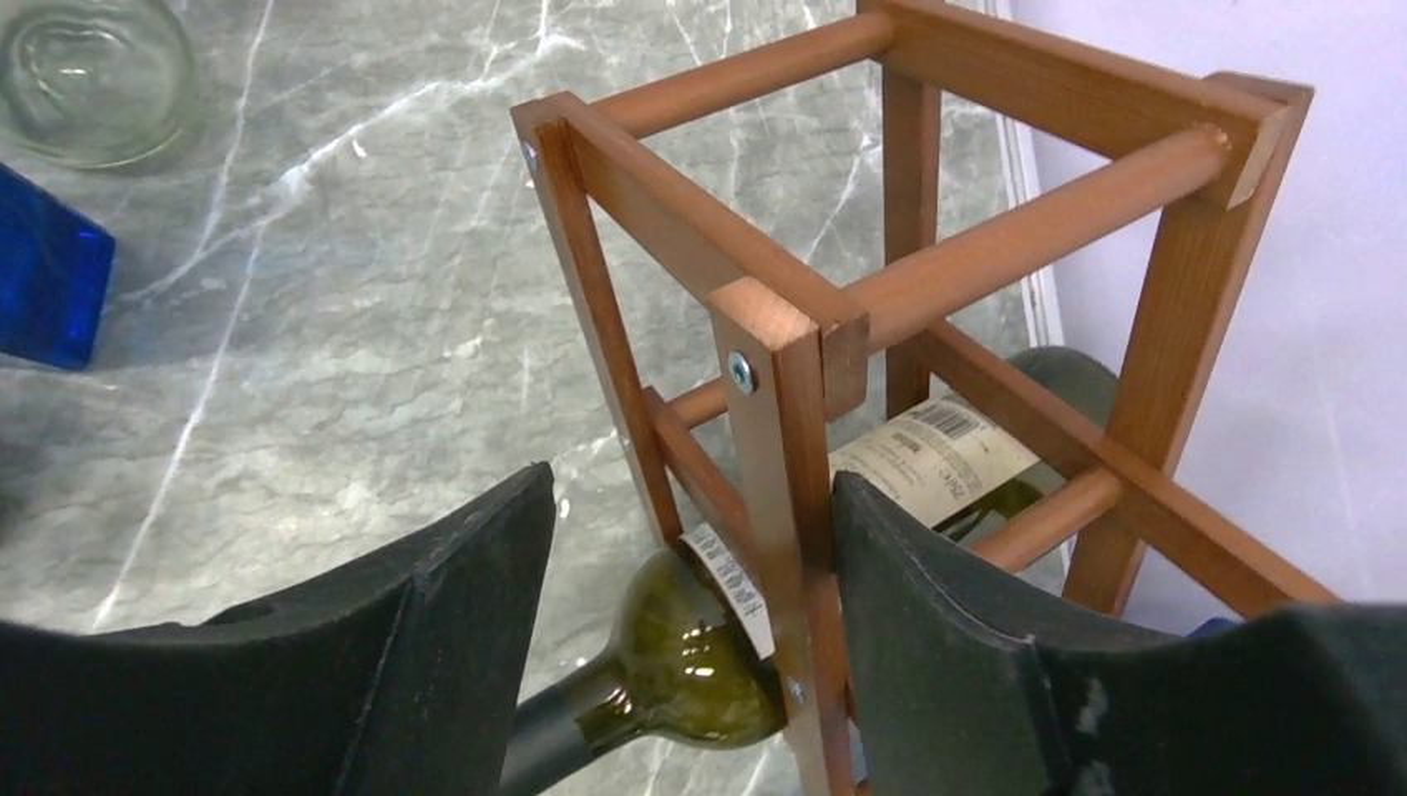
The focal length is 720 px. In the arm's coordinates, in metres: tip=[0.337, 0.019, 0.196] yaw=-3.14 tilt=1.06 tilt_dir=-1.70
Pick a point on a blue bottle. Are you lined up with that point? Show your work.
Blue bottle: pixel (55, 247)
Spot straight below the gripper: (613, 504)
Offset right in the image ≈ -0.207 m
Offset up in the image ≈ 0.089 m
Image right, in the arm's axes = (cos(yaw), sin(yaw)) = (cos(-3.14), sin(-3.14)) = (-1.000, -0.002)
Image up, in the arm's axes = (-sin(yaw), cos(yaw)) = (0.002, -1.000)
Move = offset right × image right + offset up × image up = -0.207 × (-1.000, -0.002) + 0.089 × (0.002, -1.000) = (0.207, -0.089) m
Goal = tip + move = (0.337, 0.019) + (0.207, -0.089) = (0.544, -0.070) m
Distance to move = √(0.207² + (-0.089)²) = 0.225 m
Lined up (within 0.02 m)? 0.225 ≥ 0.02, so no
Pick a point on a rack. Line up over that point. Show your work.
Rack: pixel (1193, 136)
Spot straight below the gripper: (613, 504)
Offset right in the image ≈ 0.095 m
Offset up in the image ≈ 0.068 m
Image right, in the arm's axes = (cos(yaw), sin(yaw)) = (cos(-3.14), sin(-3.14)) = (-1.000, -0.002)
Image up, in the arm's axes = (-sin(yaw), cos(yaw)) = (0.002, -1.000)
Move = offset right × image right + offset up × image up = 0.095 × (-1.000, -0.002) + 0.068 × (0.002, -1.000) = (-0.095, -0.068) m
Goal = tip + move = (0.337, 0.019) + (-0.095, -0.068) = (0.242, -0.049) m
Distance to move = √((-0.095)² + (-0.068)²) = 0.117 m
Lined up already (within 0.02 m)? 0.117 ≥ 0.02, so no
